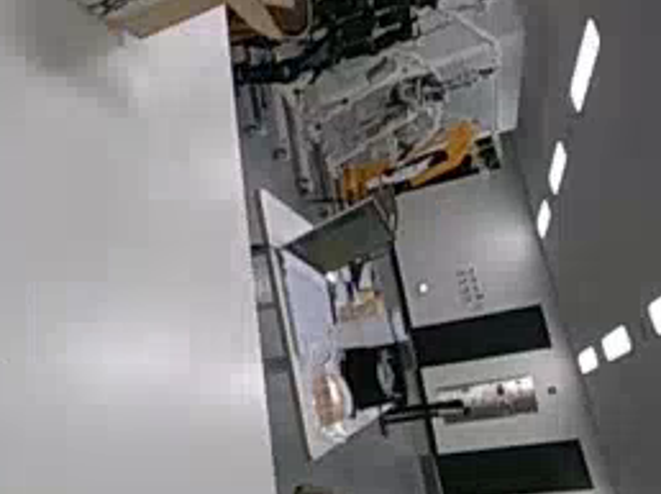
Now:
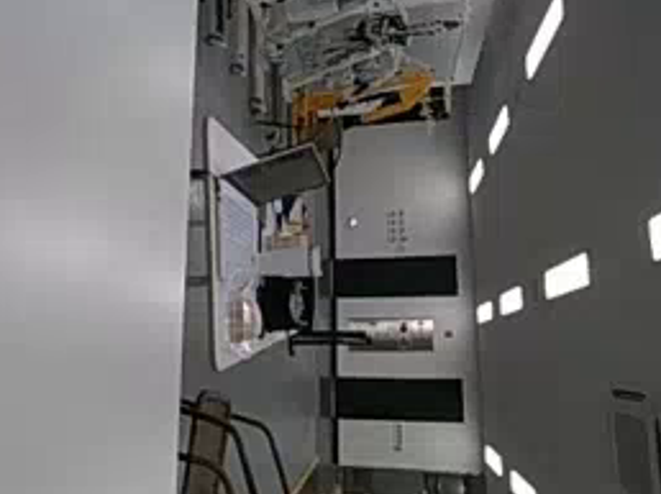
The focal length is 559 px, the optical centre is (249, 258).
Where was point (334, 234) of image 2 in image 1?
[405, 303]
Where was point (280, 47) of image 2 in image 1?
[318, 127]
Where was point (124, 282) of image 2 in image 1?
[190, 361]
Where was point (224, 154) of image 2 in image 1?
[281, 226]
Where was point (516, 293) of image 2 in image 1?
[620, 333]
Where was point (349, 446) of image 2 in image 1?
out of view
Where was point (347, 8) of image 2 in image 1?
[377, 80]
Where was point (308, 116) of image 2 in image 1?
[357, 189]
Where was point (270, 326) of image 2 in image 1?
[361, 402]
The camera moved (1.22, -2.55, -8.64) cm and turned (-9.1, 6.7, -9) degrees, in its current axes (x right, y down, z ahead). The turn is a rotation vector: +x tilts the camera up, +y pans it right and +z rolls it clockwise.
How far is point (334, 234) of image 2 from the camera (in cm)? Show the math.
Match in image 1: (405, 303)
Lens distortion: small
Without the rotation = (405, 303) rotated by (9.1, -6.7, 9) degrees = (334, 232)
Shift in y = 232 - 234 = -2 px, too small to triangulate
Depth ~ 1114.2 cm
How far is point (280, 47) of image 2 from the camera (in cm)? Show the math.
Match in image 1: (318, 127)
Lens distortion: small
Without the rotation = (318, 127) rotated by (9.1, -6.7, 9) degrees = (282, 39)
Shift in y = 39 - 47 = -8 px, too small to triangulate
Depth ~ 518.8 cm
